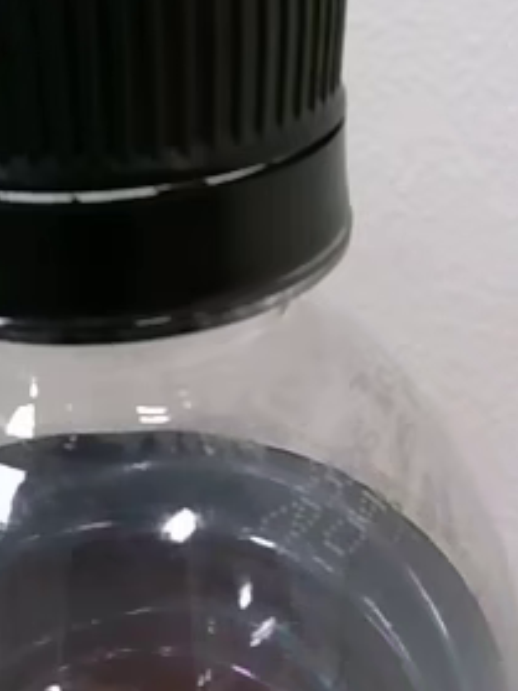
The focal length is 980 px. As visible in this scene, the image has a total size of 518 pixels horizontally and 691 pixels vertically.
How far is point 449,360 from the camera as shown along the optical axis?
21.8cm

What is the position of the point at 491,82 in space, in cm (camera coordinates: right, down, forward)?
(4.4, -5.0, 19.7)

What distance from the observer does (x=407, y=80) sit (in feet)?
0.666

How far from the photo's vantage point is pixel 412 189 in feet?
0.688

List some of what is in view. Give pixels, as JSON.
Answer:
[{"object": "bottle", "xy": [130, 622]}]

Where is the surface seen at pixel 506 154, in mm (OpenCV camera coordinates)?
(48, -37, 200)

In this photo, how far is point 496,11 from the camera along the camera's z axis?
0.193 meters

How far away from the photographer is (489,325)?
0.212 m

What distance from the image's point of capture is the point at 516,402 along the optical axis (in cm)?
21.5

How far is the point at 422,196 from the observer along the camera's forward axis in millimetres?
209

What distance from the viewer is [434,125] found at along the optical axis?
20.4cm
